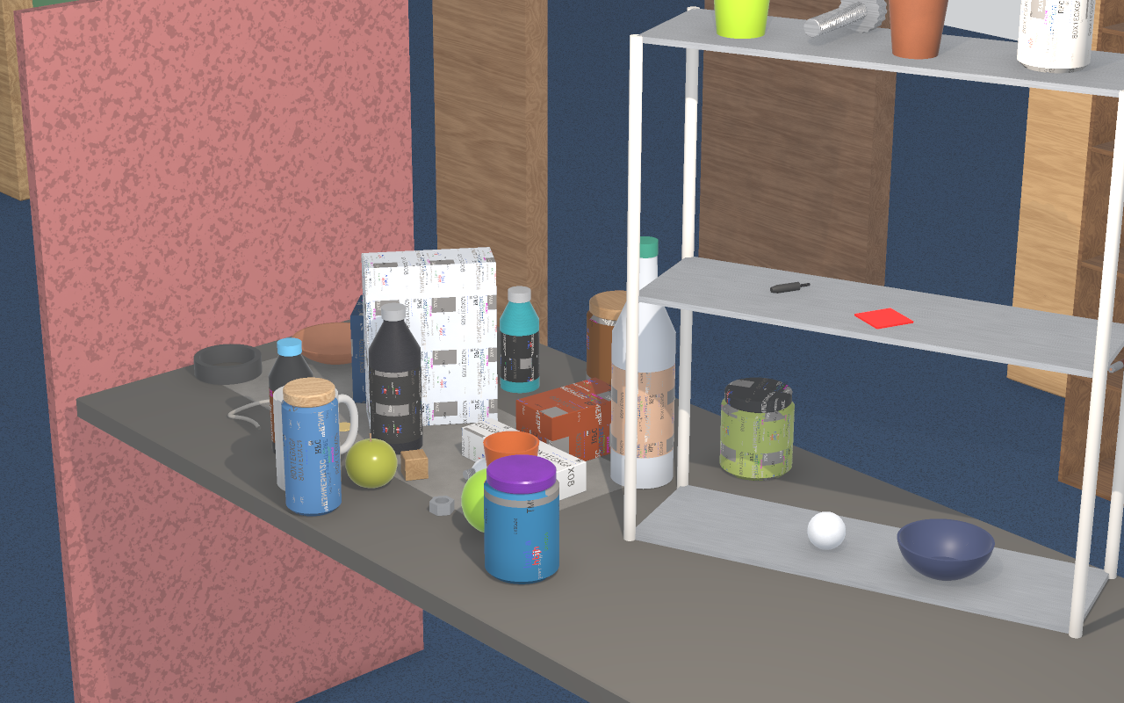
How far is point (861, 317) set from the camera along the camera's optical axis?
2.368 meters

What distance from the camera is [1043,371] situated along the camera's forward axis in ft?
15.007

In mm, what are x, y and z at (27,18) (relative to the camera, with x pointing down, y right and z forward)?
(-417, -669, 2785)

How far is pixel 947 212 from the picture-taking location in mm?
5729

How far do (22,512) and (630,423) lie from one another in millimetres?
1888

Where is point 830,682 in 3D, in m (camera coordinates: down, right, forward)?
(0.333, 0.270, 2.240)

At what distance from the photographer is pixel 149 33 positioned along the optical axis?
9.551 ft

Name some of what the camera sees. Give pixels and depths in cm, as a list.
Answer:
- bottle [395,382]: 273.0 cm

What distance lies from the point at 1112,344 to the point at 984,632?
0.329 m

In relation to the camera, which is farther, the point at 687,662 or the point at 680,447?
the point at 680,447

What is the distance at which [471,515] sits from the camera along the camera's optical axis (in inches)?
99.45

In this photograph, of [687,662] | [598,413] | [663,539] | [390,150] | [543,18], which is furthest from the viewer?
[543,18]

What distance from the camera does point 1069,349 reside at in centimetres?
228.8

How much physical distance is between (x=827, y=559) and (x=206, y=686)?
1.172 meters

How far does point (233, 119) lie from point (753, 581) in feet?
3.451

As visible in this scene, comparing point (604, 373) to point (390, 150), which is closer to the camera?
point (604, 373)

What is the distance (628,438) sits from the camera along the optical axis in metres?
2.495

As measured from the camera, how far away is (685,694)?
2217mm
